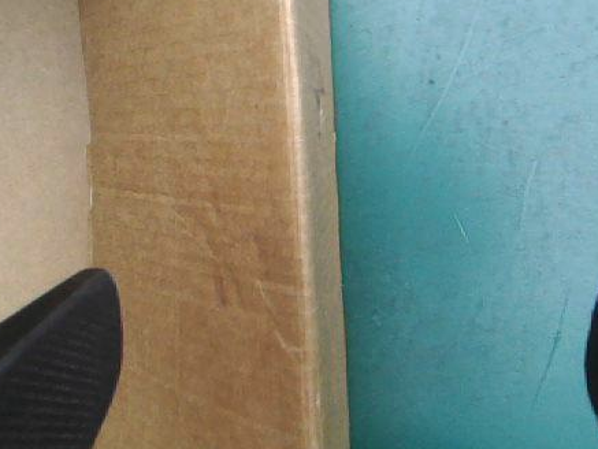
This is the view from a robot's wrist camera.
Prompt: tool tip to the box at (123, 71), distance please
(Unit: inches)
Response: Distance is 4.4 inches.

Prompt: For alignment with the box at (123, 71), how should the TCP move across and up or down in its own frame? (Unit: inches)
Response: You'd move 2.6 inches to the left and 0.9 inches up.

